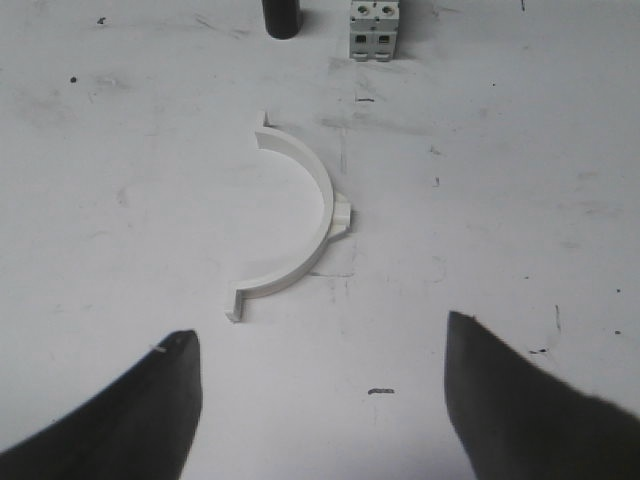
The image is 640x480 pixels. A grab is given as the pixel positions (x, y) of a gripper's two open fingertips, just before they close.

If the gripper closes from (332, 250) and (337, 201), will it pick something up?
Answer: No

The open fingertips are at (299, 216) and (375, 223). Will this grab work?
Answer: Yes

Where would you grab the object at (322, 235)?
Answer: [[307, 215], [366, 219]]

